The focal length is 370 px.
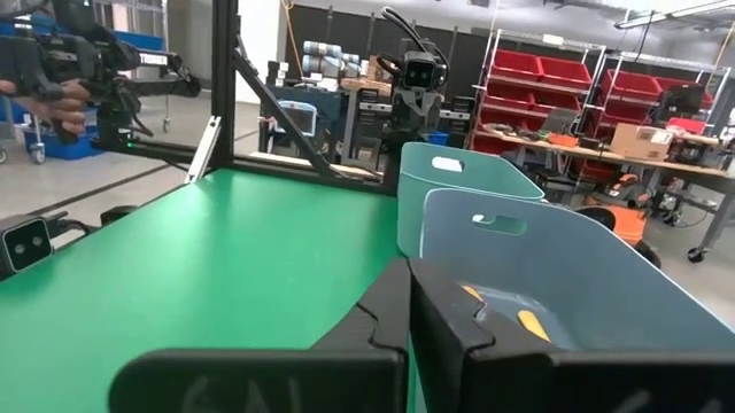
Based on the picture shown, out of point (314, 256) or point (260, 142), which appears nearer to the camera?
point (314, 256)

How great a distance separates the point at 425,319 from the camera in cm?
8.1

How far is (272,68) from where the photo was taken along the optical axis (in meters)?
2.699

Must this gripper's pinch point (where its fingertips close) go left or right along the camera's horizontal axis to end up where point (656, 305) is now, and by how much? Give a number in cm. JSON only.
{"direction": "right", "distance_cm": 20.4}

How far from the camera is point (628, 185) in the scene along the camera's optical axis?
2593mm

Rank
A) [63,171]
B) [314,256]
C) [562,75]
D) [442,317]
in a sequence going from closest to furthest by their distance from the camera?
[442,317] < [314,256] < [63,171] < [562,75]

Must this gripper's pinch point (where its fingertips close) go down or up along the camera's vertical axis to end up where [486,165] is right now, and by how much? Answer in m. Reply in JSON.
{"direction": "up", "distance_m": 0.093}

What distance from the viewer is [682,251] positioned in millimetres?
2903

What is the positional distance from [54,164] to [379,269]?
12.053 feet

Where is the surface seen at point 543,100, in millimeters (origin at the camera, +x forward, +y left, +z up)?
(3609, -1710, 1049)

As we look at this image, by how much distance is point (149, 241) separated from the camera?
0.444 metres

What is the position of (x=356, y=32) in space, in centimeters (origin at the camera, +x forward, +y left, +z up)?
(420.4, 13.1, 198.6)

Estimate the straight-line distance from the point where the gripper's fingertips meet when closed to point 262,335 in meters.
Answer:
0.259

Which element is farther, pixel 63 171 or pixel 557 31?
pixel 557 31

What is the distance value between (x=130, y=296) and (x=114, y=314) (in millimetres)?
28

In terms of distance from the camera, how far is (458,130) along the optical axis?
602 mm

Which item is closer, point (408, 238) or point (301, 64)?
point (408, 238)

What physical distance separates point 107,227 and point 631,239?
9.835 feet

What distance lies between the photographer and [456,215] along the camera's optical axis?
0.421 m

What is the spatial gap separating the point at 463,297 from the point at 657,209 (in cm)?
437.9

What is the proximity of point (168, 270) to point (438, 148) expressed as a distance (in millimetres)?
471

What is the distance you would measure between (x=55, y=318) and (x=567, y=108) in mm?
4030

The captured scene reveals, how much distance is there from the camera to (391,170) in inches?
28.85

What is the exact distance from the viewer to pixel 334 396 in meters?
0.036

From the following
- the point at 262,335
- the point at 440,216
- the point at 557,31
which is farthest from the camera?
the point at 557,31

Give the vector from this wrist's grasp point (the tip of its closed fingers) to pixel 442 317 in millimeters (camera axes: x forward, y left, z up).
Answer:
(-39, -3, -2)

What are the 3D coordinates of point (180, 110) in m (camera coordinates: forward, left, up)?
(4.368, 2.208, 1.148)
